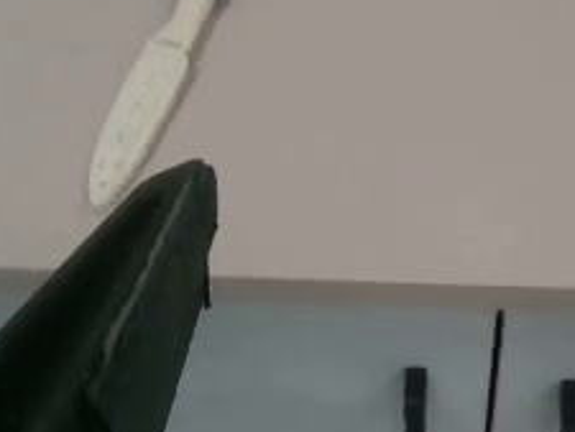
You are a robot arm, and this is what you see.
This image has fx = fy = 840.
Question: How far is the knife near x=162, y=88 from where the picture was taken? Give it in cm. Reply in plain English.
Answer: From the lens, the knife near x=162, y=88 is about 44.6 cm away.

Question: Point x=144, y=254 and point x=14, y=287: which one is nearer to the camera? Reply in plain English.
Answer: Looking at point x=144, y=254 and point x=14, y=287, what sits nearer the lens is point x=144, y=254.

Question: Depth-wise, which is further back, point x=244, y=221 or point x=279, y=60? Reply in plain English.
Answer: When point x=244, y=221 and point x=279, y=60 are compared by camera distance, the farther is point x=279, y=60.

